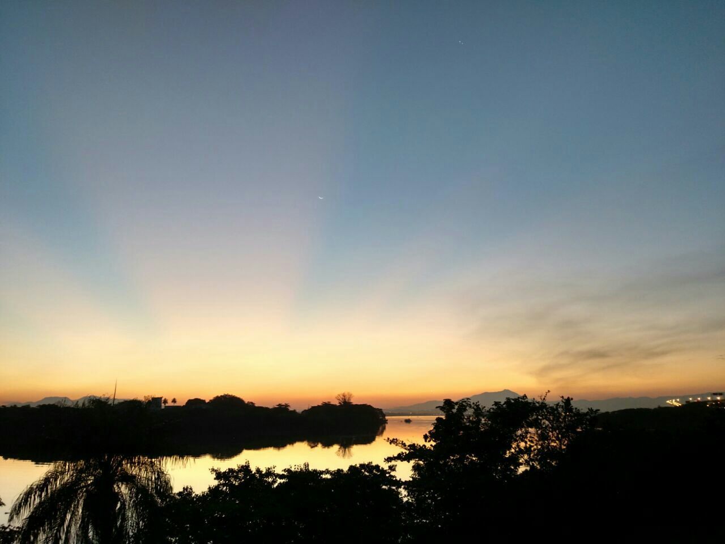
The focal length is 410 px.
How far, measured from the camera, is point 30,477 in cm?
3853

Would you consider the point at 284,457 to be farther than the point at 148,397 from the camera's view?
Yes

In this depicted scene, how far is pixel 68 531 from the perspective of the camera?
12.8 m

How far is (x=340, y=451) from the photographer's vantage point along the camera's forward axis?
64.5 m

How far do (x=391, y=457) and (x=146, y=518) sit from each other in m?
8.06

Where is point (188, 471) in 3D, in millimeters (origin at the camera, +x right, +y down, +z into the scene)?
(-17649, 20240, 41469)

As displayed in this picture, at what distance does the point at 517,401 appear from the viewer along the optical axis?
44.4 feet

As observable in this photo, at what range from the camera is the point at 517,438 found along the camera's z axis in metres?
12.8

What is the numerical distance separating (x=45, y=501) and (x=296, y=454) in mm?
50689

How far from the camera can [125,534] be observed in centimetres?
1304

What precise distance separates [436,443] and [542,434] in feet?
10.8

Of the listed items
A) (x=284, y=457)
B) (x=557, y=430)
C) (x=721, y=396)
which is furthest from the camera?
(x=284, y=457)

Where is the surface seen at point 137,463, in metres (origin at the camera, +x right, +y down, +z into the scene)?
(-7.82, 6.68, 14.20)

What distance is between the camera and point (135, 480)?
13.9 meters

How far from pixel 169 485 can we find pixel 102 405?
3831 mm

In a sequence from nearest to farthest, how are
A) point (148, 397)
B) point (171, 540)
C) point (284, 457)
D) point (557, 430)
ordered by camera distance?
point (171, 540) < point (557, 430) < point (148, 397) < point (284, 457)

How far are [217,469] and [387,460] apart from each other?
5855 mm

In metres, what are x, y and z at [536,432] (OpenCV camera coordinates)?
(5.49, 5.06, 12.89)

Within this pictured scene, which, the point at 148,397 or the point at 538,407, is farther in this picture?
the point at 148,397

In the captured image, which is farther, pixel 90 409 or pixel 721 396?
pixel 721 396

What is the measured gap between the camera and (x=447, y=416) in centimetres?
1400

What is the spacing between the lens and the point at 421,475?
12.0 metres

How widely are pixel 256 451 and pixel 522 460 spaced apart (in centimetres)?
5887
